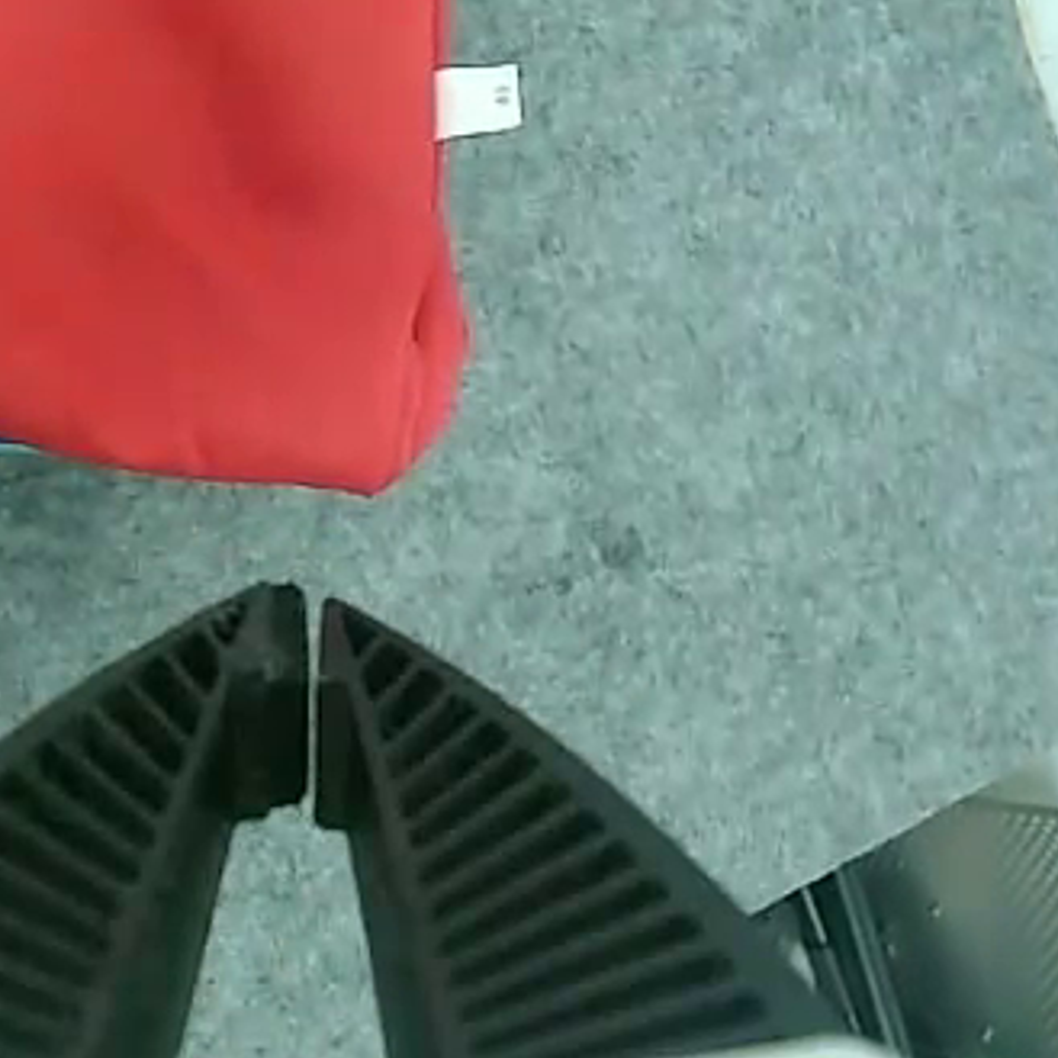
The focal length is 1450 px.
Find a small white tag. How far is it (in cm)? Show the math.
Position in the image: (477, 94)
Edges: (439, 104), (519, 99)
Size in the image = sqrt((519 - 439)**2 + (104 - 99)**2) = 80 px
Actual size ~ 1.5 cm
Depth = focal length * actual size / size in the image = 1450 * 1.5 / 80 = 27.2 cm
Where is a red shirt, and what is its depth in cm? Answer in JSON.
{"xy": [27, 117], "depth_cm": 25.3}
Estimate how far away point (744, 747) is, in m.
0.389
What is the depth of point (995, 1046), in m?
1.103
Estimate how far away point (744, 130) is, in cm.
41.0
